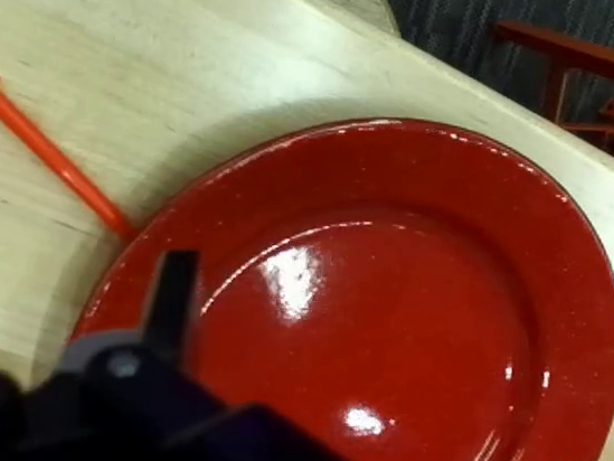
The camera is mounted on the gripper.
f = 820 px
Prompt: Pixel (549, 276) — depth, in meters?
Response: Roughly 0.363 m

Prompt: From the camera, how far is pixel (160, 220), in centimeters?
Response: Roughly 29.9 cm

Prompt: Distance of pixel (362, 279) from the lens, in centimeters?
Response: Roughly 35.6 cm

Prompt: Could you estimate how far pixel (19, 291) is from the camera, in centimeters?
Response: Roughly 32.0 cm

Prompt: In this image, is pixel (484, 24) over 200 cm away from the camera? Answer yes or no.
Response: No

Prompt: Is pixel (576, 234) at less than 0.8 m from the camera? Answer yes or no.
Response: Yes

